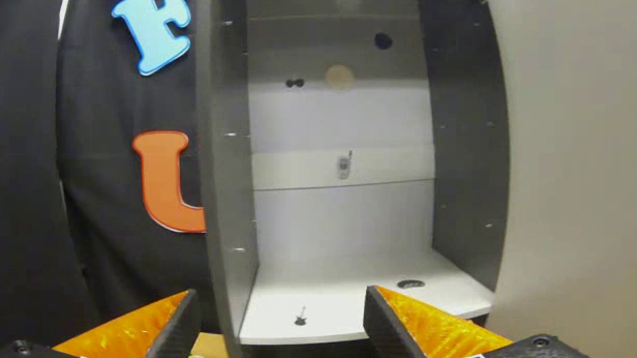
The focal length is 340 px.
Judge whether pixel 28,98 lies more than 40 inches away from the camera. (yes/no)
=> No.
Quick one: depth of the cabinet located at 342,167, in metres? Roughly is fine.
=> 0.59 metres.
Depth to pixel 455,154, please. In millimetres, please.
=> 501 millimetres.
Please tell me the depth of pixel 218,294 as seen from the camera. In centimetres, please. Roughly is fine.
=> 31 centimetres.
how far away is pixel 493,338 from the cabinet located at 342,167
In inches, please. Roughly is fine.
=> 20 inches.
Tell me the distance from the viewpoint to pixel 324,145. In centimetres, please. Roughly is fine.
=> 58 centimetres.
